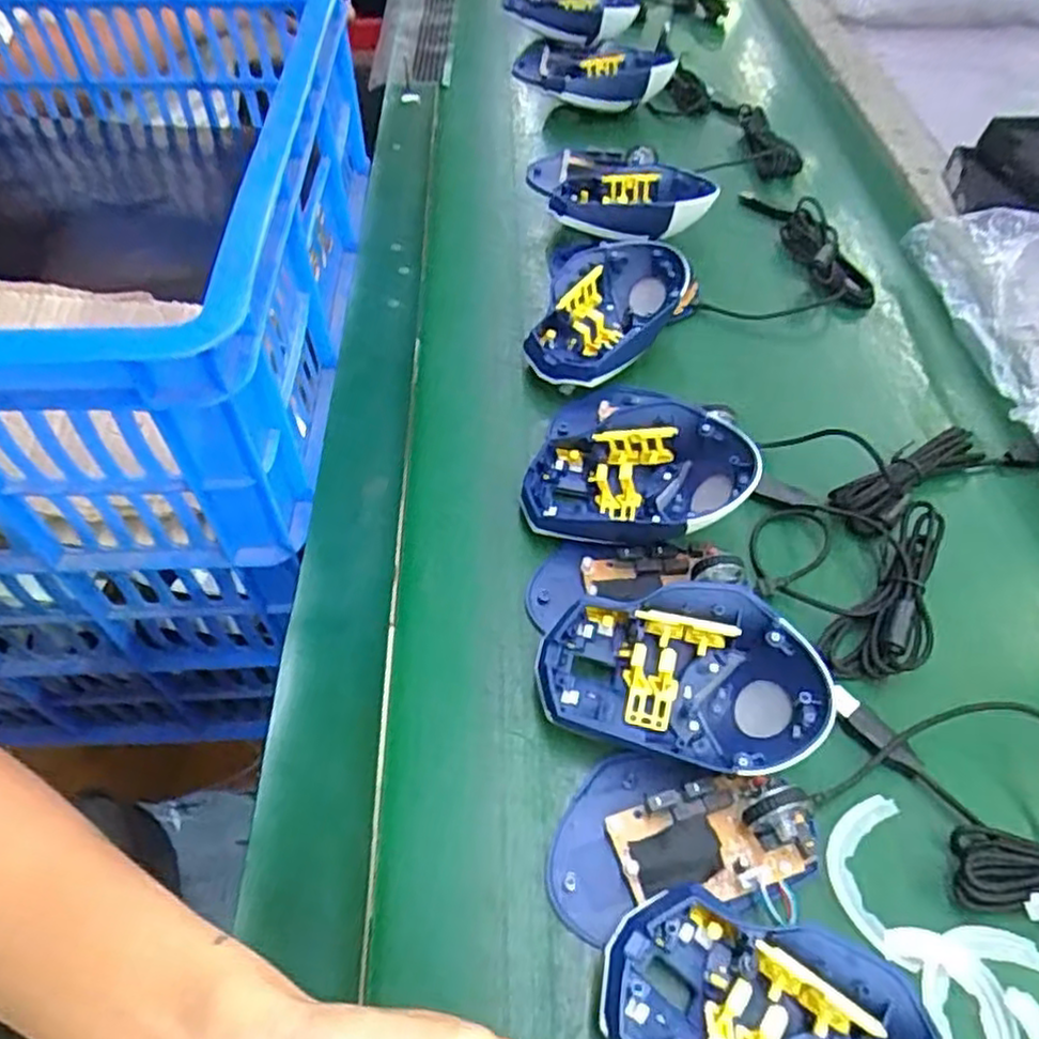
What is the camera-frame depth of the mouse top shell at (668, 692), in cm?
33.0
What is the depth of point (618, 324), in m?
0.463
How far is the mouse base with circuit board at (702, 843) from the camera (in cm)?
30.1
